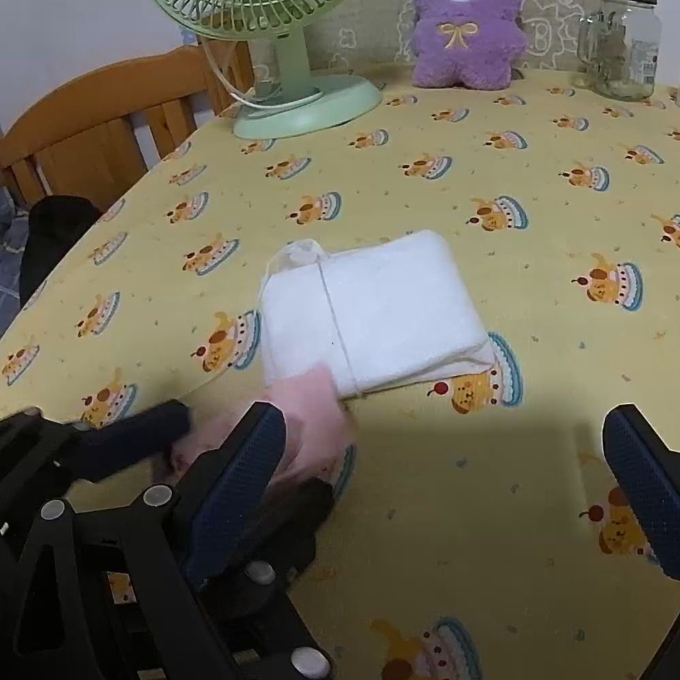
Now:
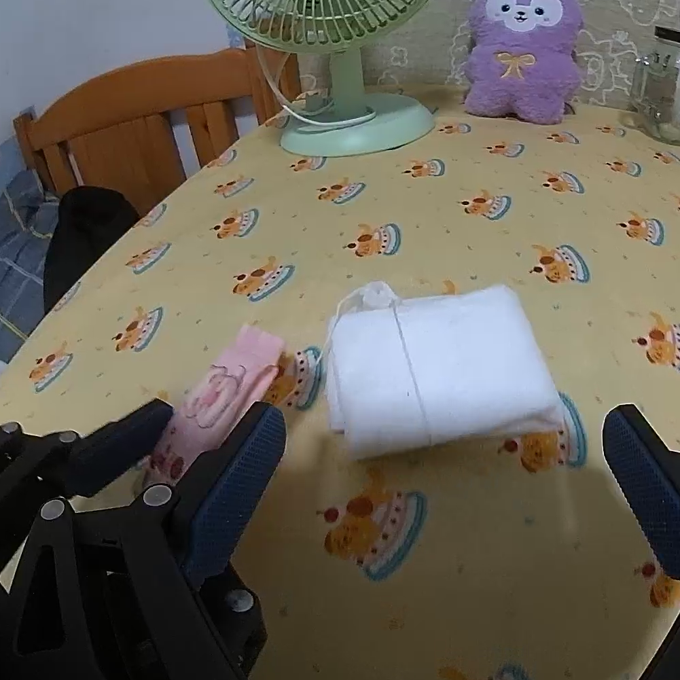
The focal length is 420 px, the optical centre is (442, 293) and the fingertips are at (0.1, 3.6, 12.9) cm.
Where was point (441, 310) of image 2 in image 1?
[365, 260]
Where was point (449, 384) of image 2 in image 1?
[374, 331]
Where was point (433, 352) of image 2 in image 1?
[357, 300]
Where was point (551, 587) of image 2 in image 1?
[487, 533]
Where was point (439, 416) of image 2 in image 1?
[364, 363]
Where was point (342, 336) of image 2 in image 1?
[271, 294]
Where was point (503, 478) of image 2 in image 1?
[434, 421]
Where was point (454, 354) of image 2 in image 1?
[378, 301]
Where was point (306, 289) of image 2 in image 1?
[249, 259]
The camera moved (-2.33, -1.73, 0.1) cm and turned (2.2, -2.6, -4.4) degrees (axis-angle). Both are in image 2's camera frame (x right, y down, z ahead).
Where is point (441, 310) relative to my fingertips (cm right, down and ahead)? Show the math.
Match in image 1: (365, 260)
Lens distortion: small
Corrected for the turn = (365, 260) rotated by (-2.2, 2.6, 4.4) degrees = (387, 271)
Disparity in x = 387 - 441 = -54 px
Pixels from centre = 387 - 442 = -55 px
Depth = (focal length · move right - pixels from centre · move ahead) / disparity = (420 · (-2.33) - (-55) · 0.1) / (-54) = (-978.6 - (-5.5)) / (-54) = -973.1 / (-54) = 18.0 cm
Right of the camera = (x - centre x) · depth / focal length = (441 - 442) · 18.0 / 420 = 0.0 cm
Down from the camera = (y - centre y) · depth / focal length = (310 - 293) · 18.0 / 420 = 0.7 cm
Offset = (right, down, depth) - fingertips = (0.0, 0.7, 18.0) - (0.1, 3.6, 12.9) = (-0.1, -2.9, 5.1) cm
Would closing now pinch that exact spot? no
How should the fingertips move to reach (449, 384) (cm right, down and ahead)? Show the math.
Match in image 1: (374, 331)
Lens distortion: small
Corrected for the turn = (374, 331) rotated by (-2.2, 2.6, 4.4) degrees = (390, 342)
Disparity in x = 390 - 449 = -59 px
Pixels from centre = 390 - 442 = -52 px
Depth = (focal length · move right - pixels from centre · move ahead) / disparity = (420 · (-2.33) - (-52) · 0.1) / (-59) = (-978.6 - (-5.2)) / (-59) = -973.4 / (-59) = 16.5 cm
Right of the camera = (x - centre x) · depth / focal length = (449 - 442) · 16.5 / 420 = 0.3 cm
Down from the camera = (y - centre y) · depth / focal length = (384 - 293) · 16.5 / 420 = 3.6 cm
Offset = (right, down, depth) - fingertips = (0.3, 3.6, 16.5) - (0.1, 3.6, 12.9) = (0.2, 0.0, 3.6) cm
Would closing now pinch that exact spot? no
